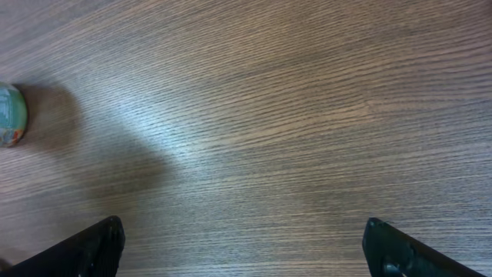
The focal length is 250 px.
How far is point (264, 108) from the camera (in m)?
0.182
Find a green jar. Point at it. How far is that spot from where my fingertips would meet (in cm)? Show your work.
Where the fingertips would meet: pixel (243, 229), depth ≈ 9.5 cm
Green jar: pixel (12, 103), depth ≈ 23.4 cm
Ahead = object depth - fingertip depth = 23.4 - 9.5 = 13.9 cm
Right of the fingertips ≈ -21.8 cm
Down from the fingertips ≈ -6.7 cm
Total distance = sqrt(ahead^2 + right^2 + down^2) = sqrt(13.9^2 + (-21.8)^2 + (-6.7)^2) = 26.7 cm
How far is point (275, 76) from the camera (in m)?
0.180
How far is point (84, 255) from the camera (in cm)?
7.2
